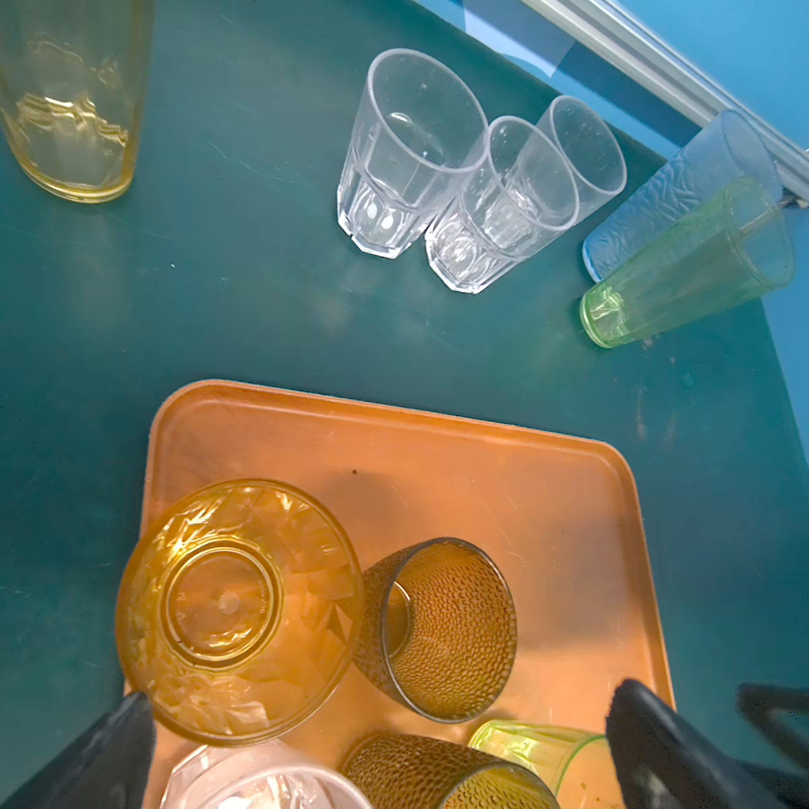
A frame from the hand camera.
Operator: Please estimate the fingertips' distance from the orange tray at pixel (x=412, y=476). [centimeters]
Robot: approximately 21.0 centimetres
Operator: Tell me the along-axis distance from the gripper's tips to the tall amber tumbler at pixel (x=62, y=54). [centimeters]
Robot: approximately 16.5 centimetres
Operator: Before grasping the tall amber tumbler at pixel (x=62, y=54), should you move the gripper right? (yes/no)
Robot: no
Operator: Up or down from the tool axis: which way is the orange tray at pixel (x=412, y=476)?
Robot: down
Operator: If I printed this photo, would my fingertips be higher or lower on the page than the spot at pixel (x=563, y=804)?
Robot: higher
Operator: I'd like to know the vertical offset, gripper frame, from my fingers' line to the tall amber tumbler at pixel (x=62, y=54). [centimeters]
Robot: up: 13.7 centimetres
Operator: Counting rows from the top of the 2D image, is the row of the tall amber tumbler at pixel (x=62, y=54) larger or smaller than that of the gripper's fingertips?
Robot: smaller
